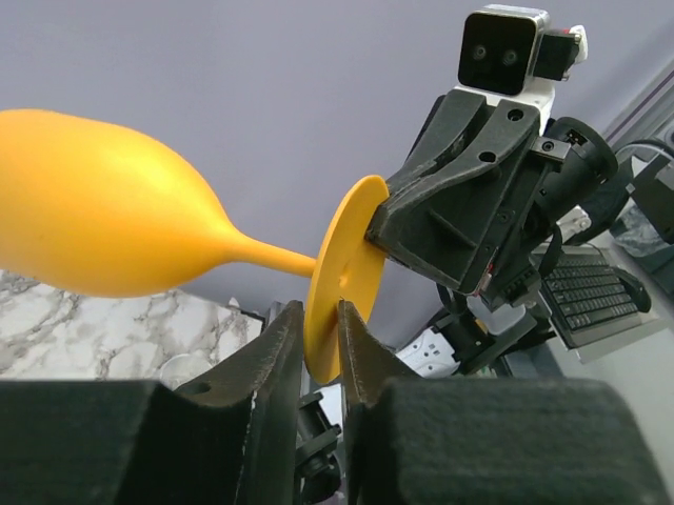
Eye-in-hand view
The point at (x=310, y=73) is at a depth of 0.532 m.
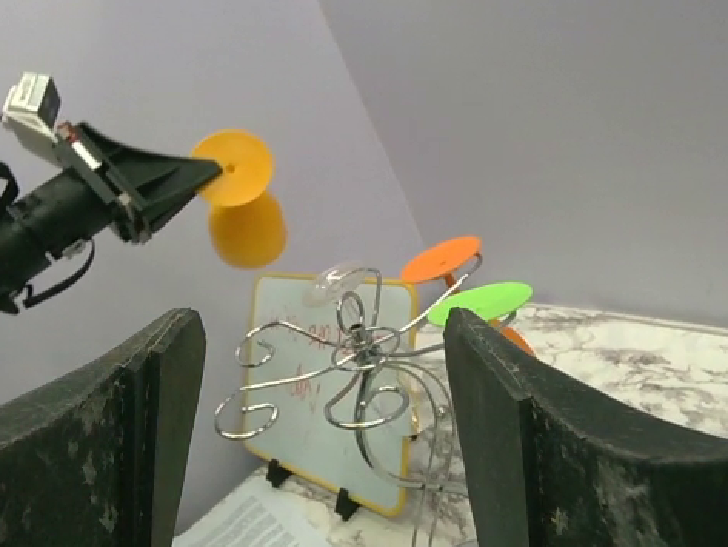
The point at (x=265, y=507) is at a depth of 0.854 m.
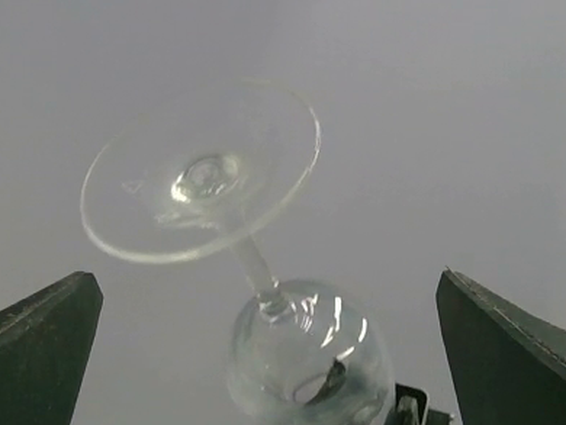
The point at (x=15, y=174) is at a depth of 0.622 m.
